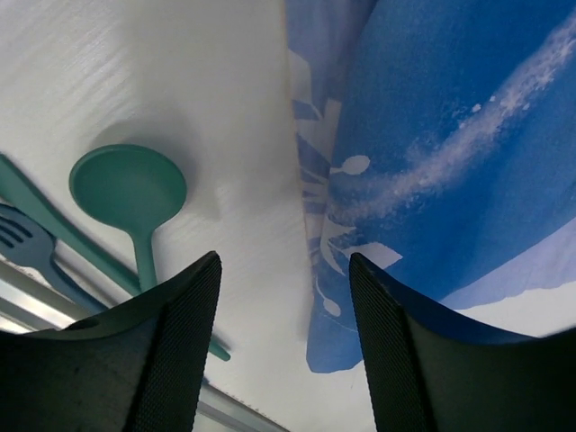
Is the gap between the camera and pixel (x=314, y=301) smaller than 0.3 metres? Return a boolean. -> True
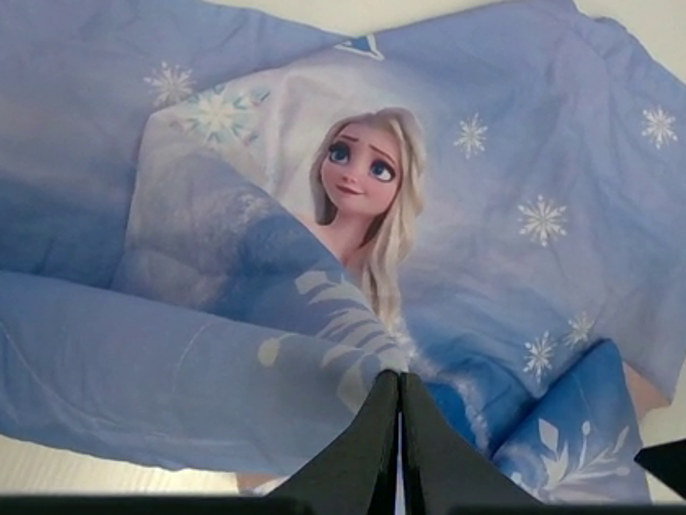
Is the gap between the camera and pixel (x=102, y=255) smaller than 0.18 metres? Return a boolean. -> False
